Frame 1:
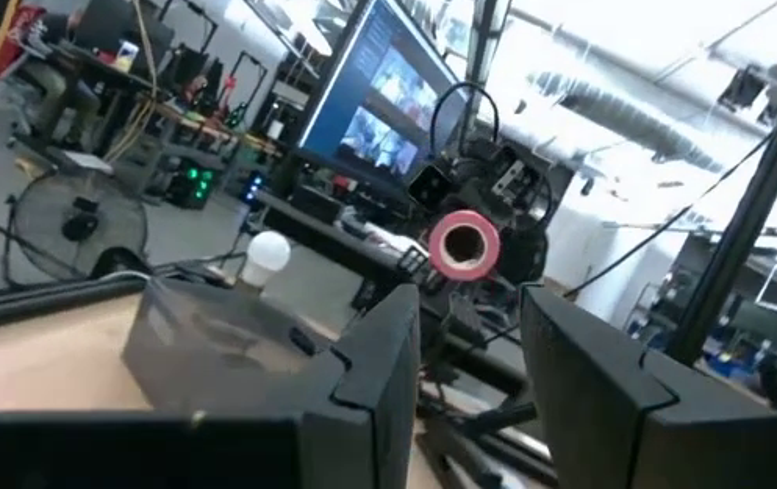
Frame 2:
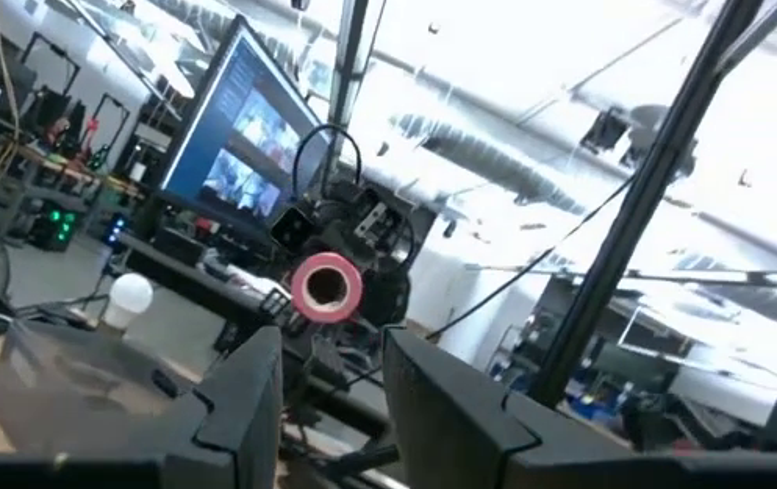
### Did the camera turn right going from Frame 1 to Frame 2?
Yes

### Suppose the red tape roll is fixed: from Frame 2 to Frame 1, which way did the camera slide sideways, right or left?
Left

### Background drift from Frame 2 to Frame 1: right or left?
Right

